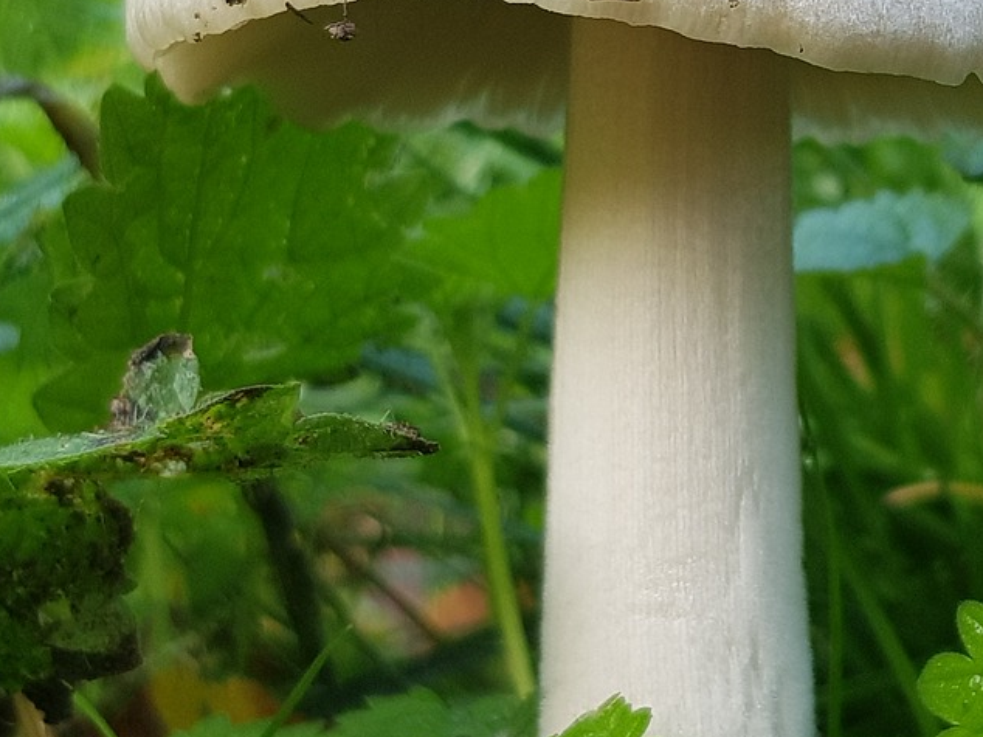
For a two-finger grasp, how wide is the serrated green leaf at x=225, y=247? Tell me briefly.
Somewhere near 3.5 cm.
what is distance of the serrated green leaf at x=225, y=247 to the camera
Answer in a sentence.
It's about 21.0 cm away.
